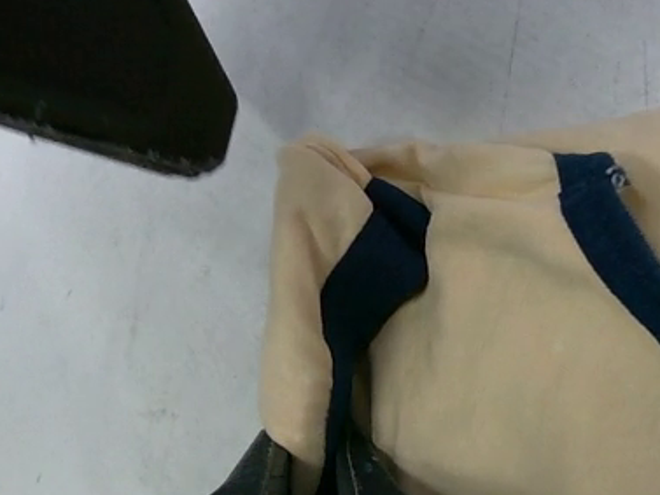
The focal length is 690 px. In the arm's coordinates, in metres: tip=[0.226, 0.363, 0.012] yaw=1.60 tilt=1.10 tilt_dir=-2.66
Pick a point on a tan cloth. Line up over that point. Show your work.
Tan cloth: pixel (536, 420)
Going straight down, the gripper lands at: (343, 433)
Offset right in the image ≈ 0.049 m
Offset up in the image ≈ 0.006 m
Image right, in the arm's axes = (cos(yaw), sin(yaw)) = (cos(1.60), sin(1.60)) = (-0.029, 1.000)
Image up, in the arm's axes = (-sin(yaw), cos(yaw)) = (-1.000, -0.029)
Move = offset right × image right + offset up × image up = 0.049 × (-0.029, 1.000) + 0.006 × (-1.000, -0.029) = (-0.007, 0.049) m
New position = tip + move = (0.226, 0.363) + (-0.007, 0.049) = (0.219, 0.412) m
Distance to move = √((-0.007)² + 0.049²) = 0.049 m
Lined up already (within 0.02 m)? 0.049 ≥ 0.02, so no
